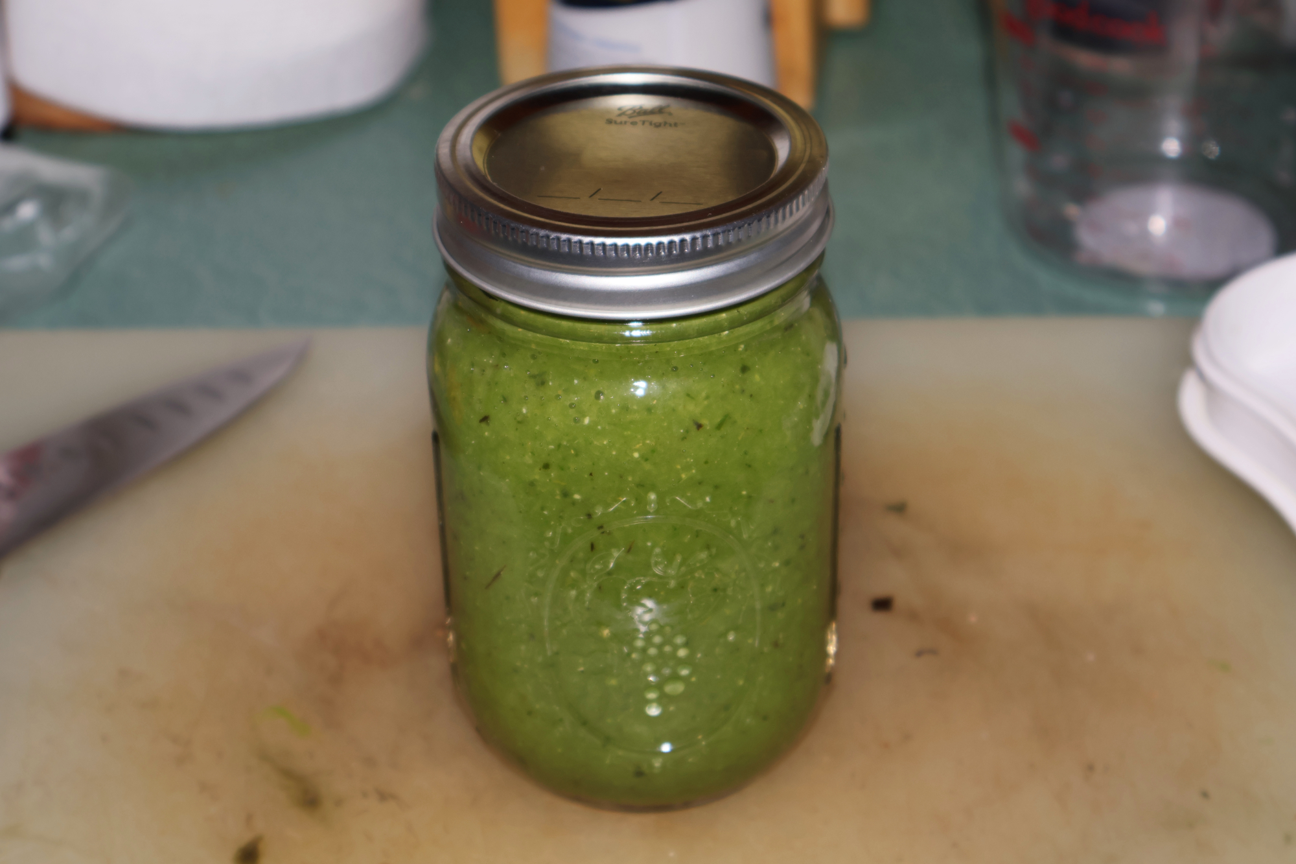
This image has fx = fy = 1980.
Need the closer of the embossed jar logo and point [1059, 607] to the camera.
embossed jar logo
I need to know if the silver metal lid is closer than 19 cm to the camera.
No
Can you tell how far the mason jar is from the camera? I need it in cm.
36.6
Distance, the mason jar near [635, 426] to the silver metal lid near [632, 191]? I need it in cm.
4.4
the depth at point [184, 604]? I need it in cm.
48.3
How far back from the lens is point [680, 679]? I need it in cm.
40.2
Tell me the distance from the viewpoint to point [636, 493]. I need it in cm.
37.3
